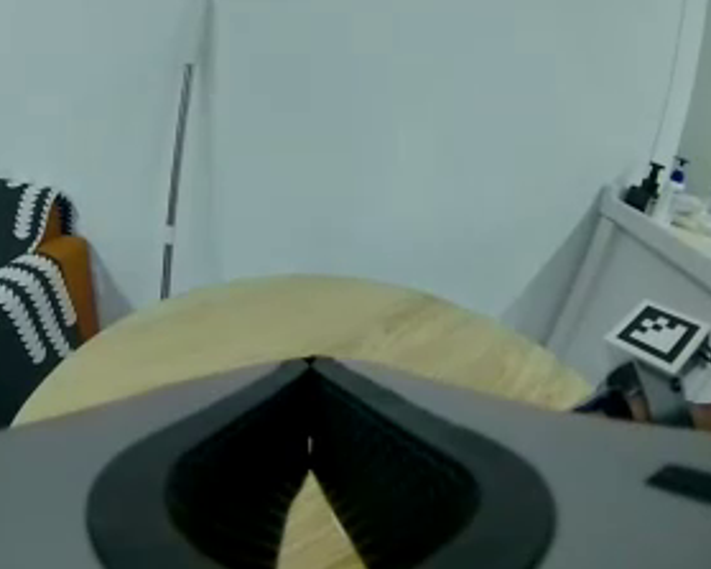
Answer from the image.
### For this image, determine the depth of pixel (x=533, y=332). I need it in cm. Leave out the unit.
111.8

### What is the depth value of pixel (x=98, y=315)? I need it in cm. Leave out the unit.
95.0

### How far into the scene is pixel (x=350, y=315), counting from the camera? I need it in cm. Leave out the unit.
51.1

### Need to know if pixel (x=439, y=332) is further from the camera than pixel (x=105, y=131). (Y/N)
N

### Give the depth of pixel (x=105, y=90) relative to the camera. I need it in cm. Leave out the unit.
63.9

